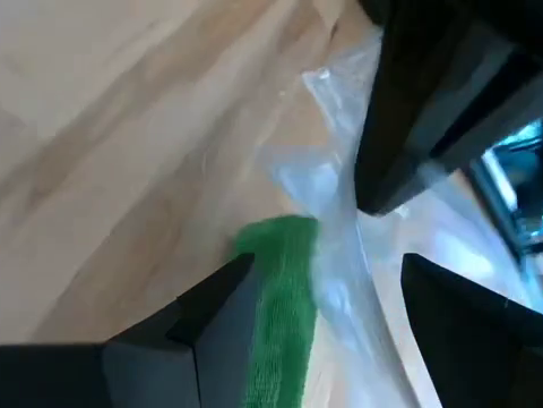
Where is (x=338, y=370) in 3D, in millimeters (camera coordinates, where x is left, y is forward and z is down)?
(-48, 257, 118)

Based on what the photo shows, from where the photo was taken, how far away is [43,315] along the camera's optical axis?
0.483 ft

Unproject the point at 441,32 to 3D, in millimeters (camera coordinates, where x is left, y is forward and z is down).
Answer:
(-39, 80, -39)

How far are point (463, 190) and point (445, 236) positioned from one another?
0.128 meters

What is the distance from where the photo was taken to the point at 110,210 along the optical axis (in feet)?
0.571

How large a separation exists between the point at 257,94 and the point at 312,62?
0.294ft

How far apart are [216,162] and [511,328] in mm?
186

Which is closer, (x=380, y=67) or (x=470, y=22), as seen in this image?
(x=470, y=22)

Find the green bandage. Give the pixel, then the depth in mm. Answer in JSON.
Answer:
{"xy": [282, 297], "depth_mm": 181}

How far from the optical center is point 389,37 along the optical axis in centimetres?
9.6

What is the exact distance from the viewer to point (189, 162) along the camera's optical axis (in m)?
0.210

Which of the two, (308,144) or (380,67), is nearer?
(380,67)

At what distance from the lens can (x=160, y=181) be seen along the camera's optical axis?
195mm

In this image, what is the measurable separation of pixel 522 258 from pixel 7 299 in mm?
751

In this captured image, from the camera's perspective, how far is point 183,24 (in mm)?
230

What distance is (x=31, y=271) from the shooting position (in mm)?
148

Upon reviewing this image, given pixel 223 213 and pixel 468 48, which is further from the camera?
pixel 223 213

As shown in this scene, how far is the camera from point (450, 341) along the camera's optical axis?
0.076 metres
